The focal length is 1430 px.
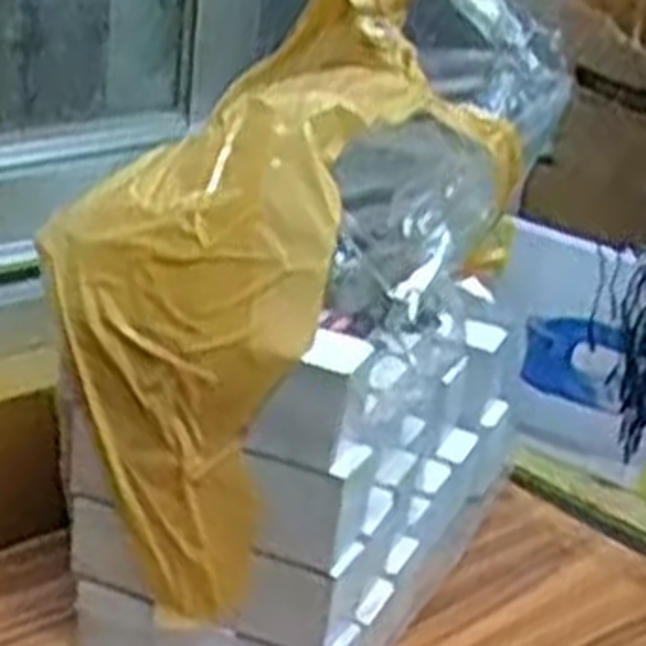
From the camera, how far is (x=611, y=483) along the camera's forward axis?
2.703 ft

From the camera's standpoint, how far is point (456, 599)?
717mm

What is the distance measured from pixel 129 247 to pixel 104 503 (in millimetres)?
114

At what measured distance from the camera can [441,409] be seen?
0.74 meters

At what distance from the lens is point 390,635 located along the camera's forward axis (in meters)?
0.66

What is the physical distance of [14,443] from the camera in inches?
27.53

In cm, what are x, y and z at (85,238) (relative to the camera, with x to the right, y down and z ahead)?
(-9.4, -3.3, 56.6)

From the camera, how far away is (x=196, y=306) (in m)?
0.56

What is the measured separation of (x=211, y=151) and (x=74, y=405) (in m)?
0.12

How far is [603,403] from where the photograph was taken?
0.82 meters

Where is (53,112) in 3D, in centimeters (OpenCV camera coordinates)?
(-15.2, -11.8, 81.2)

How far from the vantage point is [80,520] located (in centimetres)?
61.5

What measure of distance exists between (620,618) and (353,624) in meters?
0.19

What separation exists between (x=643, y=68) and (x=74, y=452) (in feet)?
1.37

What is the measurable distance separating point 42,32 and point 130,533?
32.2cm

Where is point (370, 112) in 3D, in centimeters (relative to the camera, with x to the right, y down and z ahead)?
(1.8, -8.2, 56.9)

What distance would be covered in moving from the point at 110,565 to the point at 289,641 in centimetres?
8.6

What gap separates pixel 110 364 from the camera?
573 millimetres
